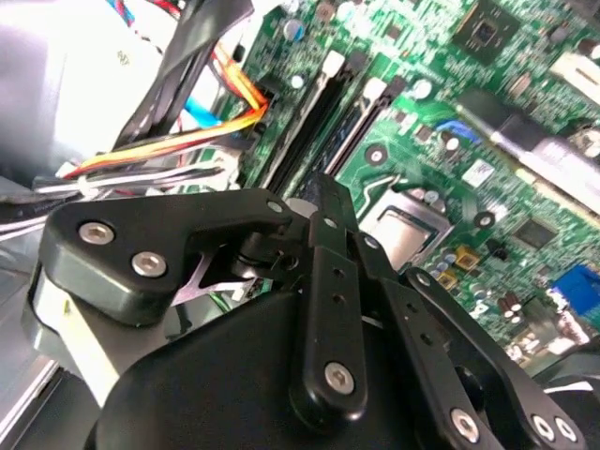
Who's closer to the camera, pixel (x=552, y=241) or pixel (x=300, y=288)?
pixel (x=300, y=288)
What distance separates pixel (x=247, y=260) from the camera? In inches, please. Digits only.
4.5
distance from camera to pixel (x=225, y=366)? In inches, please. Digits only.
2.6
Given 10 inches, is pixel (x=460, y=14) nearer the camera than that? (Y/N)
Y
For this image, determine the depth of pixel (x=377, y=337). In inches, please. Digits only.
3.6
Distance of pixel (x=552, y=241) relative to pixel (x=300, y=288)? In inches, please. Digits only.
7.5
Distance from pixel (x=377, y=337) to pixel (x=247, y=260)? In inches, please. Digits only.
1.7
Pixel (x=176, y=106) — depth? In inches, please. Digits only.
5.7
